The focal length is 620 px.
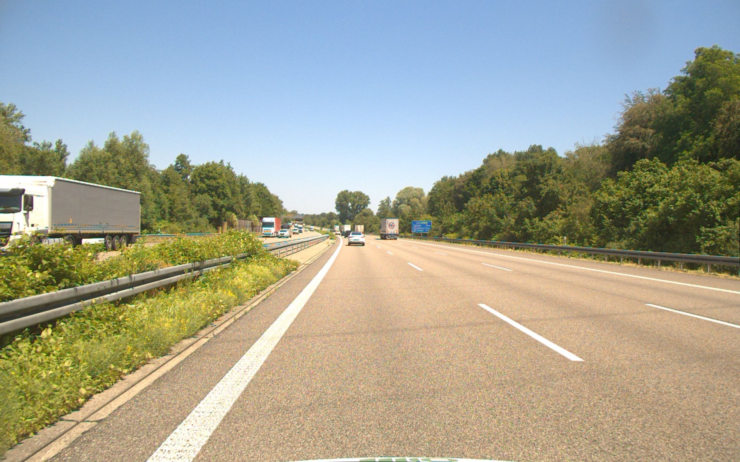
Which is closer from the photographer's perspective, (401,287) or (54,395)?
(54,395)

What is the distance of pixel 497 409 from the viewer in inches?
212

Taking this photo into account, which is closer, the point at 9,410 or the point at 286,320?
the point at 9,410

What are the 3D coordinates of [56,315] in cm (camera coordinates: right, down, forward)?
(-359, 95, 698)

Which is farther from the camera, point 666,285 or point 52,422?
point 666,285

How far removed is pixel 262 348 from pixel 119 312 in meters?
1.81

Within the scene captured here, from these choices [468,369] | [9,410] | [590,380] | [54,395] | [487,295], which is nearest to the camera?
[9,410]

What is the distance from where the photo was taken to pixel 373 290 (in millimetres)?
16162

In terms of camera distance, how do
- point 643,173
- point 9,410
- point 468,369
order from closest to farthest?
point 9,410 → point 468,369 → point 643,173

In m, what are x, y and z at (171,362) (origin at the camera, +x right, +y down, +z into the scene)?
(-2.39, 1.51, 7.28)

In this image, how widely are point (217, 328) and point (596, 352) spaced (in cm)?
579

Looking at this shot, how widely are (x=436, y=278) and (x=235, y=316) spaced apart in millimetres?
10421

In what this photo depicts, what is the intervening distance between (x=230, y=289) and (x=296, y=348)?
5.16 meters

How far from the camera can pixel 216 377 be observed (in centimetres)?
650

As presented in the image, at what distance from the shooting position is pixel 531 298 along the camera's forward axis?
47.0ft

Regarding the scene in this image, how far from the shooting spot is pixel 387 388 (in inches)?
242

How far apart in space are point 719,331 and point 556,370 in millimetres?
4441

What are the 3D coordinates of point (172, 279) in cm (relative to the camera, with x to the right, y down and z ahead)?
(-385, 94, 1177)

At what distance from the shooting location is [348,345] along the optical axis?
8389 mm

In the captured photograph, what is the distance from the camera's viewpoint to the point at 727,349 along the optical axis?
827 cm

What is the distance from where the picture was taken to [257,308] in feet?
39.7

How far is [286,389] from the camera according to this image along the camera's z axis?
6031mm

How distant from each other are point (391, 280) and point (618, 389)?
1357cm
